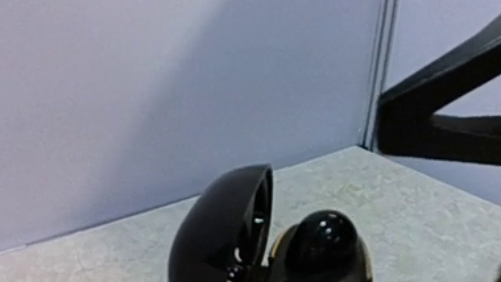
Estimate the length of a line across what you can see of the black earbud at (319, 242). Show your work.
True size ~ 1.5 cm
Endpoints: (290, 242), (357, 242)
Size in pixels = 357 - 290 = 67 px
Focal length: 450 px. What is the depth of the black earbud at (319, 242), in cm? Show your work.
Depth = focal length * true size / size in pixels = 450 * 1.5 / 67 = 10.1 cm
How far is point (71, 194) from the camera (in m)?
0.577
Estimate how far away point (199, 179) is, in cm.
74.9
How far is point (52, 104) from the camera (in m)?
0.518
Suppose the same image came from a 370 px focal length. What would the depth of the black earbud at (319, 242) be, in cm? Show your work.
Depth = focal length * true size / size in pixels = 370 * 1.5 / 67 = 8.3 cm
